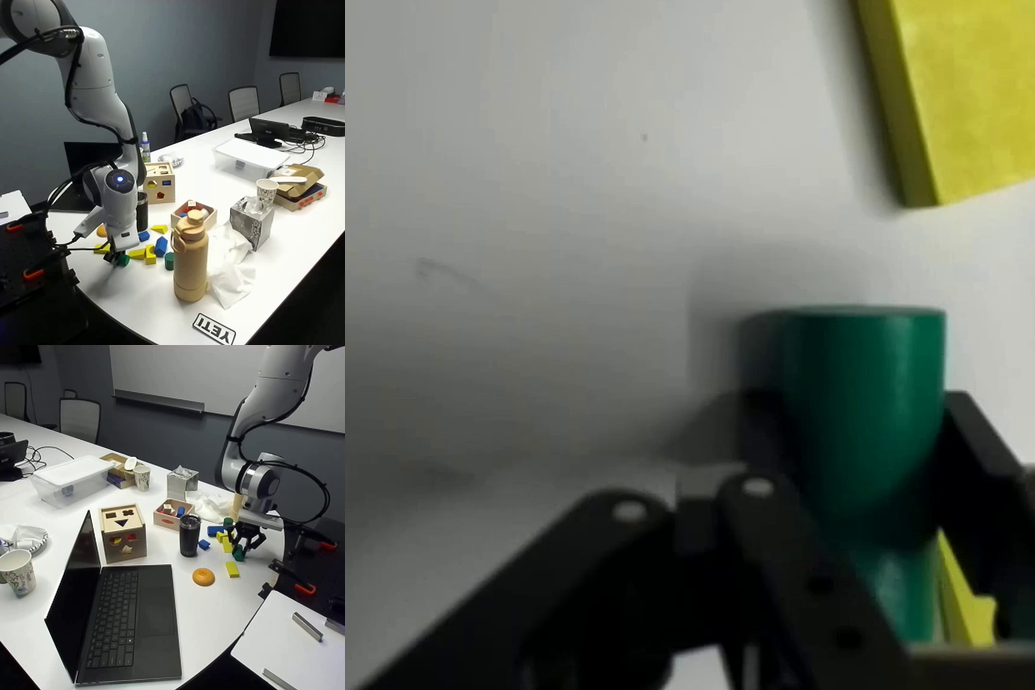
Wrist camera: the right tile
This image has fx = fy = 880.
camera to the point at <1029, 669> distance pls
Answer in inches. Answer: 4 inches.
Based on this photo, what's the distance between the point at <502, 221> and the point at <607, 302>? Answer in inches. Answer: 1 inch.
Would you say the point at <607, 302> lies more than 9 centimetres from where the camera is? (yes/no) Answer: Yes.
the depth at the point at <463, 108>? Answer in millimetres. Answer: 165 millimetres.
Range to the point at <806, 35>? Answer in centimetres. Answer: 17 centimetres.
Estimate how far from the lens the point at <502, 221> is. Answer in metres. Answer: 0.17 metres.
